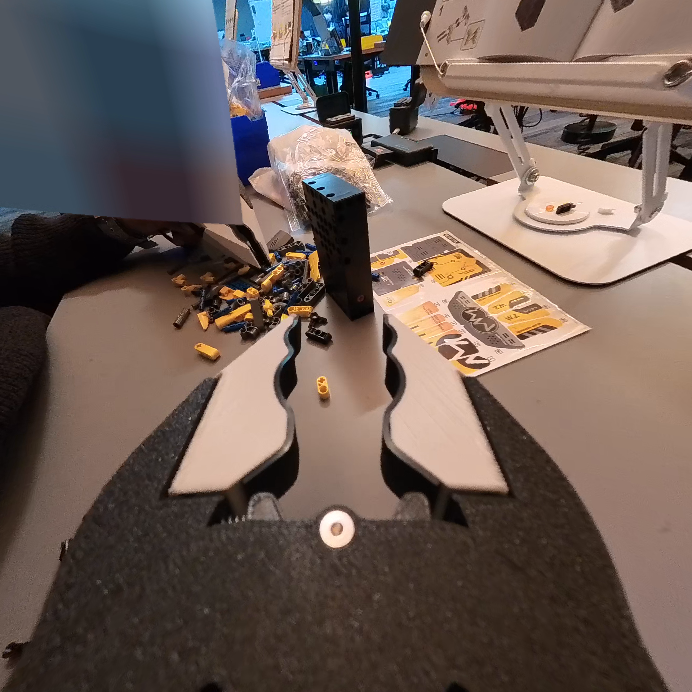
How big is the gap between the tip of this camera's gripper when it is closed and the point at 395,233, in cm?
25.3

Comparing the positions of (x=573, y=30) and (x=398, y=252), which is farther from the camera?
(x=398, y=252)

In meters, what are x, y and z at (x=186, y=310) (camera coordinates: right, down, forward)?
(-0.162, -0.036, 0.295)

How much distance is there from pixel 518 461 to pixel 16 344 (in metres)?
0.375

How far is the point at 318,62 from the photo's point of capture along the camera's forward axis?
4.034 m

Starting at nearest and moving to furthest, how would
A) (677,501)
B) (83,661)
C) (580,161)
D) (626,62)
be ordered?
1. (83,661)
2. (677,501)
3. (626,62)
4. (580,161)

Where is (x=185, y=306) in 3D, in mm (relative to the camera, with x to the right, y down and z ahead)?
(-171, -43, 311)

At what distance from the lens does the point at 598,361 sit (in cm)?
20.3

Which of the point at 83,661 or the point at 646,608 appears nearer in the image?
the point at 83,661

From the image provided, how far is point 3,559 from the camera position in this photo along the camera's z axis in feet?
0.535

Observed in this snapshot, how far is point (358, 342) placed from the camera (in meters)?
0.244

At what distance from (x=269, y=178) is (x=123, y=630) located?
55.6 cm

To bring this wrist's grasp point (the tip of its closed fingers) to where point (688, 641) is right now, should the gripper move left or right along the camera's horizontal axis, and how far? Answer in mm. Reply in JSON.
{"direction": "right", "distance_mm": 134}

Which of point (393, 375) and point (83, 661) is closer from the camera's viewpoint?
point (83, 661)

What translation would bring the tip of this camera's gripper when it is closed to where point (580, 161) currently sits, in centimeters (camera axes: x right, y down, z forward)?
(35.5, -26.5, 28.7)

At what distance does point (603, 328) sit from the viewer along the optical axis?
0.727 feet

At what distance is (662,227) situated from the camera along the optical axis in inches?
11.59

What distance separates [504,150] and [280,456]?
0.654 meters

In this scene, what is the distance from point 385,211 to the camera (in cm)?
40.9

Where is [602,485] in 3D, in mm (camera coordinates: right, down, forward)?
(135, 73, 153)

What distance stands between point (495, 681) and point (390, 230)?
383 mm

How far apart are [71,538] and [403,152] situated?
62.0cm

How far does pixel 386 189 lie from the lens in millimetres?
460

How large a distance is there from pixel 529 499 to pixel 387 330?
7.9 centimetres

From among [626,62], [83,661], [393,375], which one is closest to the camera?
[83,661]

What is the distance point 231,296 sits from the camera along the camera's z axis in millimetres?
308

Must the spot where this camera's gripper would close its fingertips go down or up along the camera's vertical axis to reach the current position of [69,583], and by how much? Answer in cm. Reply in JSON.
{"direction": "down", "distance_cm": 5.4}
